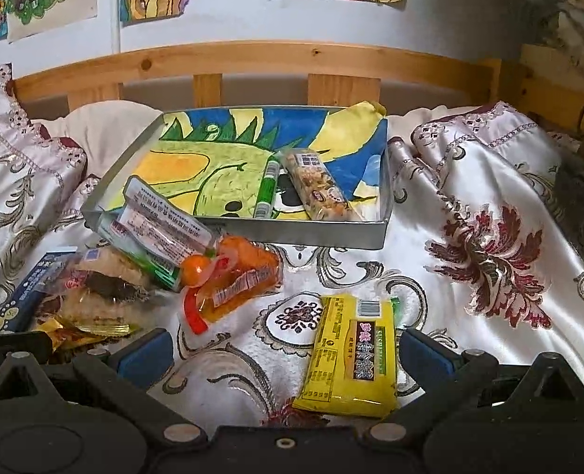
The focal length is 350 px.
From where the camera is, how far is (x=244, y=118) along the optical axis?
513mm

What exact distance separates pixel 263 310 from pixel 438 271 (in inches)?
5.70

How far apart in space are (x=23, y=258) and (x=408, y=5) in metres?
0.698

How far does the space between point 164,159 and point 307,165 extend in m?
0.230

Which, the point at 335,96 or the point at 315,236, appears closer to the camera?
the point at 315,236

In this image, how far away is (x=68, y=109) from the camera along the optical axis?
537 millimetres

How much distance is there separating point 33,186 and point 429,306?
488 mm

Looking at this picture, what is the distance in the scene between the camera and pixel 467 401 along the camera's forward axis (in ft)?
0.209

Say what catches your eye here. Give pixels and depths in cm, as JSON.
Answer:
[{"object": "nut bar", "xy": [320, 191], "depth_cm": 34.5}, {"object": "yellow packet", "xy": [353, 355], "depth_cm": 19.1}, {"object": "green-and-white pack", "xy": [160, 229], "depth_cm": 29.0}, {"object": "metal tray", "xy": [329, 236], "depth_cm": 32.3}, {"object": "green stick", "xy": [266, 189], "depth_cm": 38.2}, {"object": "orange jelly pack", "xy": [235, 283], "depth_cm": 26.5}]

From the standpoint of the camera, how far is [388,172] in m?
0.361

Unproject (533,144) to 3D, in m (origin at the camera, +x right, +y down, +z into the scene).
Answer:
(0.279, -0.110, 0.327)

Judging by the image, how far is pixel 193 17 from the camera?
0.521 metres

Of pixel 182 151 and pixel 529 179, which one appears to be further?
pixel 182 151

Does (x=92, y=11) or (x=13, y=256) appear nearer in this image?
(x=13, y=256)

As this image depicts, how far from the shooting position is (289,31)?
537 millimetres

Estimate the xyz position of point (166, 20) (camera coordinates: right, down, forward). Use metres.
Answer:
(-0.225, -0.395, 0.520)

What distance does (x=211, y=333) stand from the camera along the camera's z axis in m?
0.246

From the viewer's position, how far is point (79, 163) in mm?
451
